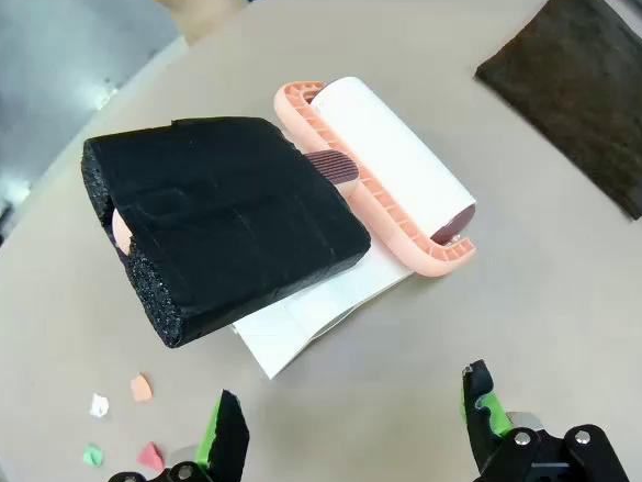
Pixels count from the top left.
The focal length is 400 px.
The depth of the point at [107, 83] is 109.4 cm.
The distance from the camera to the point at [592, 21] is 24.4 cm.
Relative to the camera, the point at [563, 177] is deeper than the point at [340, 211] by 7.9 cm.
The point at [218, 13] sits 38.5 cm from the camera.
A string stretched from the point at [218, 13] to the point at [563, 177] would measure 37.8 cm.
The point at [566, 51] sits 24.4 cm from the camera.
